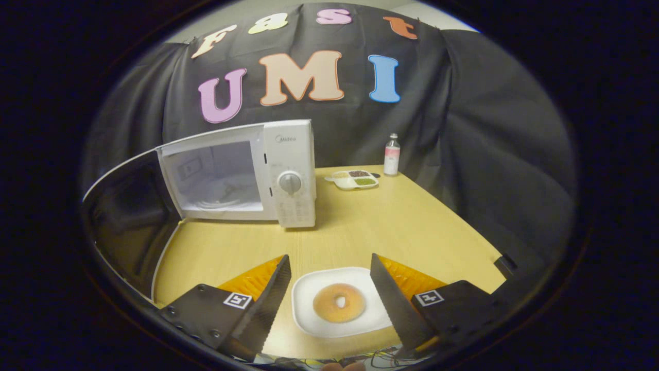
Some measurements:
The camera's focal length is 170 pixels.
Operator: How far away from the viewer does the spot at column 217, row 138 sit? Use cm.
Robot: Approx. 26.7 cm.
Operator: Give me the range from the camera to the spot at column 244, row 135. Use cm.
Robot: Approx. 27.9 cm.
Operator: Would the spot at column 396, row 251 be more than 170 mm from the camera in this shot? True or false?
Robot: True.
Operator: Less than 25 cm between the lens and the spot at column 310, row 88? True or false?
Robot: False.
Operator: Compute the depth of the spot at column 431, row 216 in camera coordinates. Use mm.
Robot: Approx. 391 mm.
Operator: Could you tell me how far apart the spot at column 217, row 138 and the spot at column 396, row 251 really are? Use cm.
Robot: Approx. 44.7 cm.
